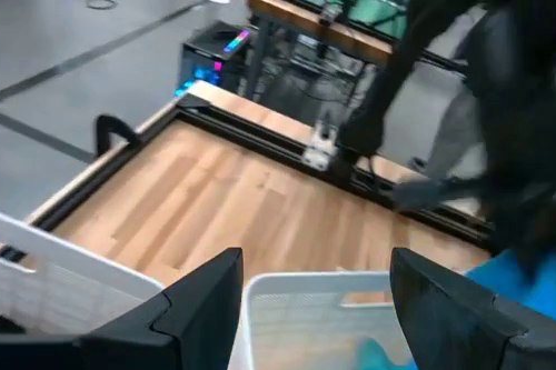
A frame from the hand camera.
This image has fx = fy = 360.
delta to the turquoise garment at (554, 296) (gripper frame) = right 0.163 metres, down 0.081 metres, forward 0.102 metres
